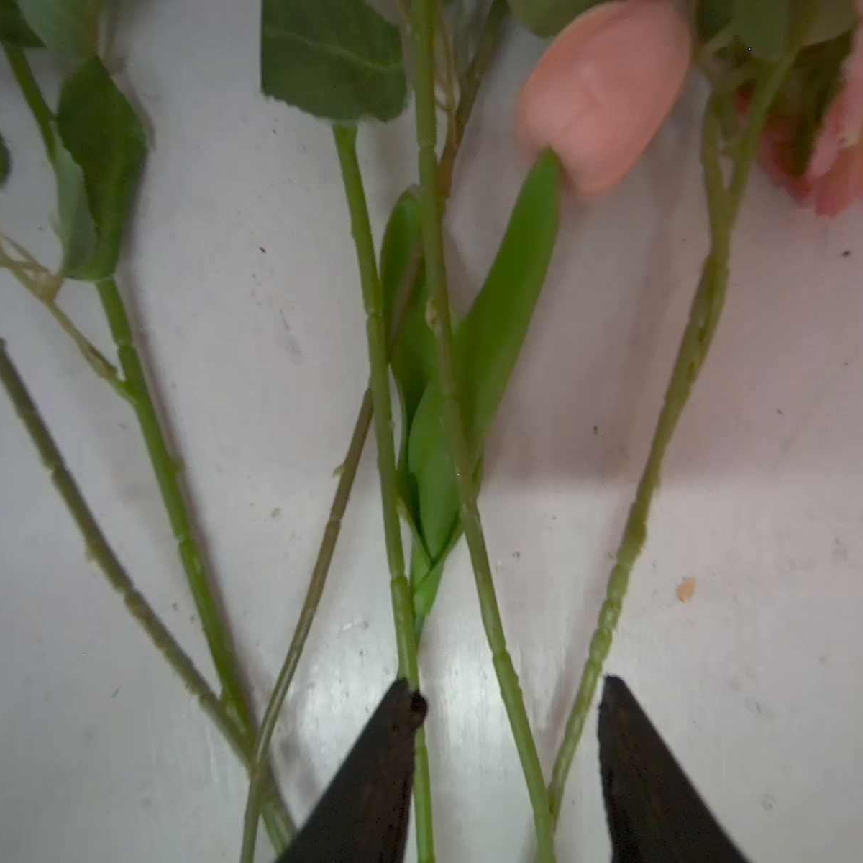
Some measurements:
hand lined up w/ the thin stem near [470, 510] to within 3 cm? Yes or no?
Yes.
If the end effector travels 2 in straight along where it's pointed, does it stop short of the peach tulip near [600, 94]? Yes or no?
Yes.
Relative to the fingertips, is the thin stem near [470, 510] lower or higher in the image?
The thin stem near [470, 510] is higher in the image.
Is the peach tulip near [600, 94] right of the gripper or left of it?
To reach the peach tulip near [600, 94], the hand has to go right.
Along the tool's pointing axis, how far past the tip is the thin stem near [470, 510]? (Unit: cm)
Counting only the direction the gripper points, the thin stem near [470, 510] is ahead of the jaw tips by 5.6 cm.
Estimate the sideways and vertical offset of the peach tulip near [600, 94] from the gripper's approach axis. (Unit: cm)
The sideways and vertical offset from the gripper's axis to the peach tulip near [600, 94] is 2.2 cm to the right and 10.3 cm up.
